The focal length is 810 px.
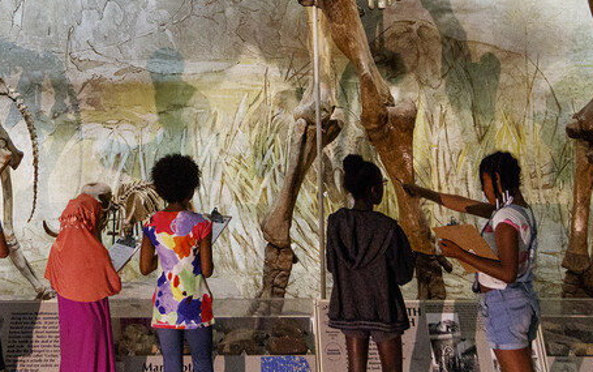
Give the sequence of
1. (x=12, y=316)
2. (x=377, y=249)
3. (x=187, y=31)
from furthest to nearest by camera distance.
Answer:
(x=187, y=31)
(x=12, y=316)
(x=377, y=249)

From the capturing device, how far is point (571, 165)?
708 centimetres

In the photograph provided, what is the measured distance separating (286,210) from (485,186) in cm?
142

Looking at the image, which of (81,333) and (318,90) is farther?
(318,90)

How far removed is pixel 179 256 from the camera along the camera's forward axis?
3.54m

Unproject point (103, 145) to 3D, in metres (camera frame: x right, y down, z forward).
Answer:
(-1.65, -0.34, 6.81)

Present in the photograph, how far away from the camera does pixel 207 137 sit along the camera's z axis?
6.80 m

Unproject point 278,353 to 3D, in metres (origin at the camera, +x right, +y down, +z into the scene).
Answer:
(-0.10, 0.79, 4.03)

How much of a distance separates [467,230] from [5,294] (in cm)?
477

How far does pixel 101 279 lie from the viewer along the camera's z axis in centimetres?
364

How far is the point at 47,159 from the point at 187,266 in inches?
146

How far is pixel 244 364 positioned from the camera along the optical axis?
3.99 meters

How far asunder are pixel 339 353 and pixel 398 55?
11.7 ft

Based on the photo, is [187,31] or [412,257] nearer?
[412,257]

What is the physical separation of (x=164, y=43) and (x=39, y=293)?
2.37m

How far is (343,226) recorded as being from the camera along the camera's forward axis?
3337mm

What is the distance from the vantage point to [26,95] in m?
6.85

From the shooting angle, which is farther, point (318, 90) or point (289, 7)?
point (289, 7)

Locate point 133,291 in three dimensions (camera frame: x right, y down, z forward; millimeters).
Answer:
(-1377, 877, 6847)

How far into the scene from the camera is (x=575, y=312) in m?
4.23

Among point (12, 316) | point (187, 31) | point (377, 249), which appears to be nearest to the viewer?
point (377, 249)

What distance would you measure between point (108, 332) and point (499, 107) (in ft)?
14.5

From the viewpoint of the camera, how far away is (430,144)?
697 cm
